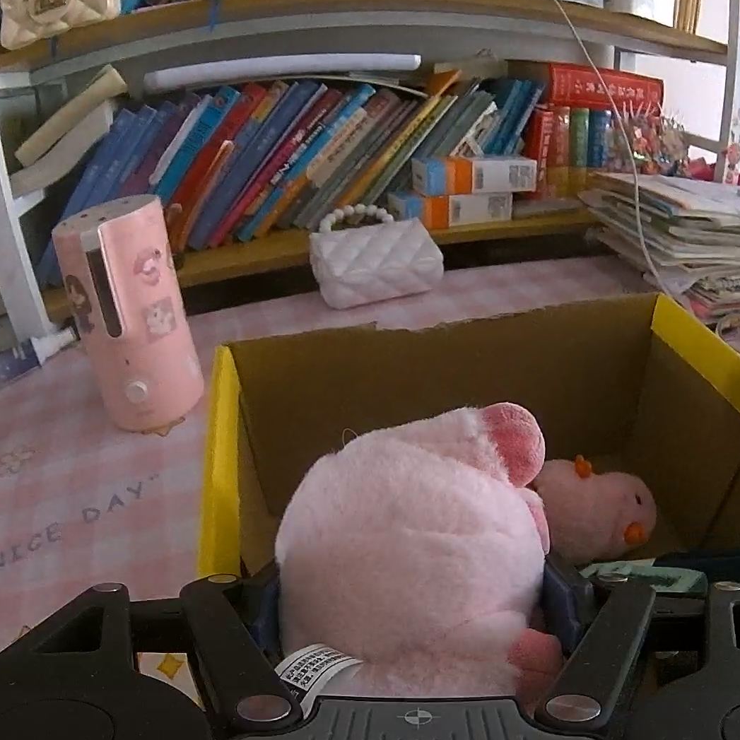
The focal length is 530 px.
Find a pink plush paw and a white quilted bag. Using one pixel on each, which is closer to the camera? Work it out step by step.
Pink plush paw: at (514, 431), depth ≈ 12.8 cm
White quilted bag: at (361, 265), depth ≈ 49.5 cm
Depths: 12.8 < 49.5
Answer: pink plush paw
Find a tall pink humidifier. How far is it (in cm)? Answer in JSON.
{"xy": [114, 256], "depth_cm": 28.6}
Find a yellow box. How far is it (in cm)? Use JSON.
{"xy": [628, 380], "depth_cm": 30.2}
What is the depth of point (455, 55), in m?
0.61
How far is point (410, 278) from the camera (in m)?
0.52
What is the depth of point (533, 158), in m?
0.64
